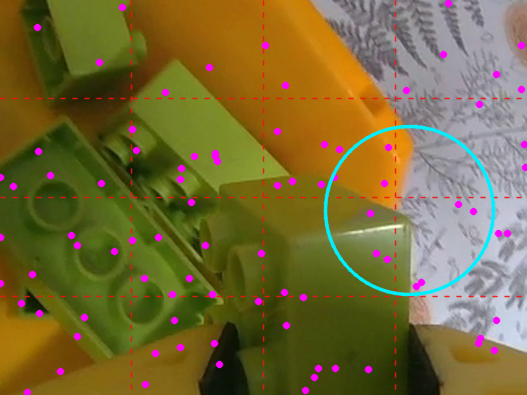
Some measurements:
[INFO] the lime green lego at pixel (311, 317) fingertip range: 1.7cm
